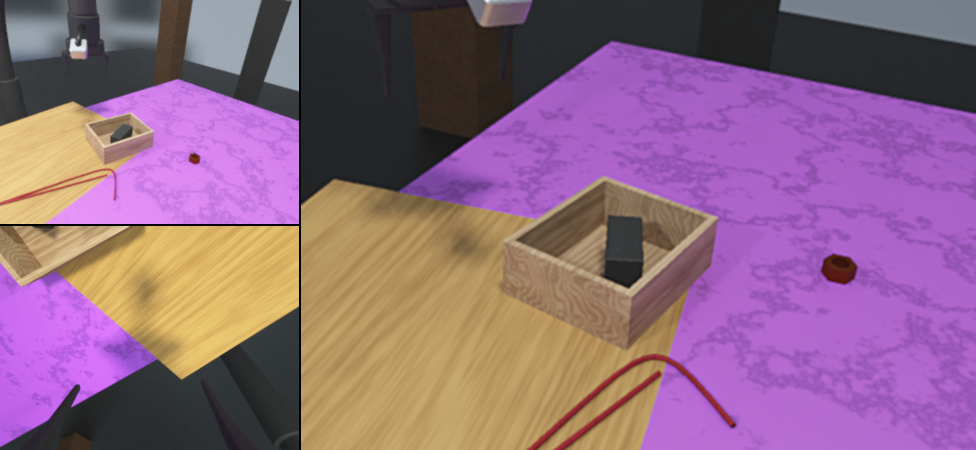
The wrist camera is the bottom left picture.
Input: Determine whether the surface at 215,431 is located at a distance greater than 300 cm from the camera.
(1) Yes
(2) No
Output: 2
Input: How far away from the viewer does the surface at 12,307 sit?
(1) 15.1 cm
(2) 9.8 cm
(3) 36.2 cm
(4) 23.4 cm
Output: 4
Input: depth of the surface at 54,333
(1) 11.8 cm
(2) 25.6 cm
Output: 2
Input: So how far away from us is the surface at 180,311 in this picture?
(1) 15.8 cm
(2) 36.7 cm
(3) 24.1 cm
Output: 3
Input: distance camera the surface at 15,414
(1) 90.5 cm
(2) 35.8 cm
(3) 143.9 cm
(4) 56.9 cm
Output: 2
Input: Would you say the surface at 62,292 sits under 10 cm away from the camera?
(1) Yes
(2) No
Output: 2
